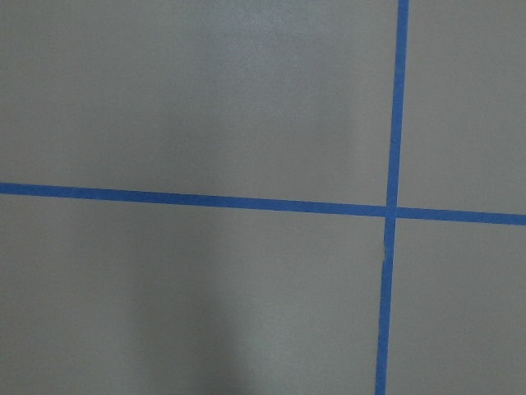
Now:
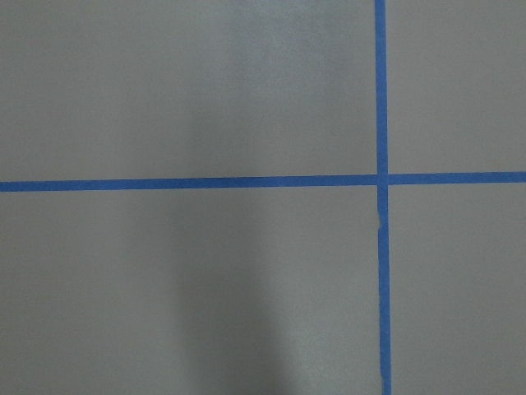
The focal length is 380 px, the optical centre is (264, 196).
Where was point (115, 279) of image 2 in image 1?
[105, 296]
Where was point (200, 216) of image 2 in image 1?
[202, 236]
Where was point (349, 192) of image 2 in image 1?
[357, 222]
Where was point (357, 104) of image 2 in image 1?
[371, 134]
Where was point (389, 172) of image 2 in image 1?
[399, 205]
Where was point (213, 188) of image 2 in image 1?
[218, 207]
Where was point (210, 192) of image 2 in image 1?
[215, 211]
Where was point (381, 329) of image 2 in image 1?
[378, 362]
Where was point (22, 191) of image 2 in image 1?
[7, 194]
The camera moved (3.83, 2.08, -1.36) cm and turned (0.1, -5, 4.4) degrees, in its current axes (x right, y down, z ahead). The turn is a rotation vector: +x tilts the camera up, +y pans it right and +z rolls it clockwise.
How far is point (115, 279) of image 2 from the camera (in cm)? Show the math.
Same point in image 1: (105, 296)
Lens distortion: small
Without the rotation = (105, 296) rotated by (-0.1, 5, -4.4) degrees = (150, 304)
Disparity in x = 150 - 115 = 35 px
Pixels from centre = 150 - 264 = -114 px
Depth = (focal length × move right - pixels from centre × move ahead) / disparity = (380 × 3.83 - (-114) × (-1.36)) / 35 = (1455.4 - 155.04) / 35 = 1300.36 / 35 = 37.2 cm
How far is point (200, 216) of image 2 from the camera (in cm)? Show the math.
Same point in image 1: (202, 236)
Lens distortion: small
Without the rotation = (202, 236) rotated by (-0.1, 5, -4.4) degrees = (239, 240)
Disparity in x = 239 - 200 = 39 px
Pixels from centre = 239 - 264 = -25 px
Depth = (focal length × move right - pixels from centre × move ahead) / disparity = (380 × 3.83 - (-25) × (-1.36)) / 39 = (1455.4 - 34) / 39 = 1421.4 / 39 = 36.4 cm
